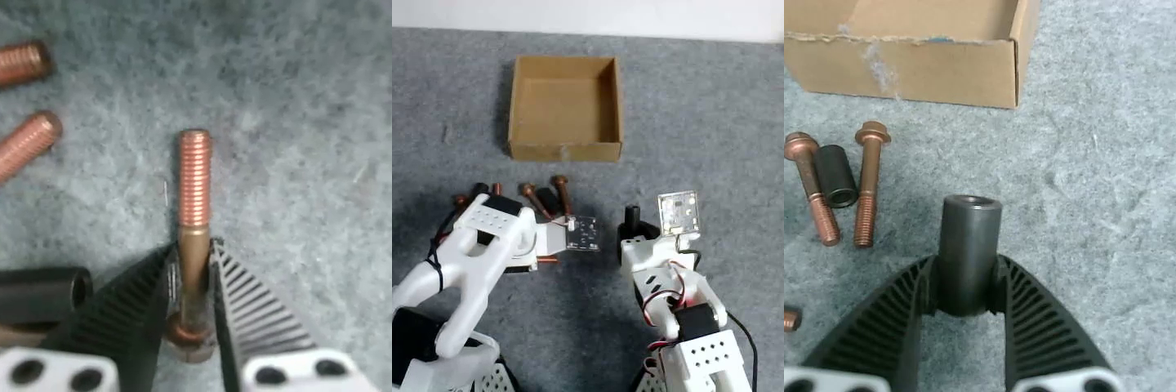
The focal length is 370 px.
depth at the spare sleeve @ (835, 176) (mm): 205
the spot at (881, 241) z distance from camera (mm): 198
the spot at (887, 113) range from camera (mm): 242
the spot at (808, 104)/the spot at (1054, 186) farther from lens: spot at (808, 104)
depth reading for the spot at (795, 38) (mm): 211
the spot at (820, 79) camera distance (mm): 240
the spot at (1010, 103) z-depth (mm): 226
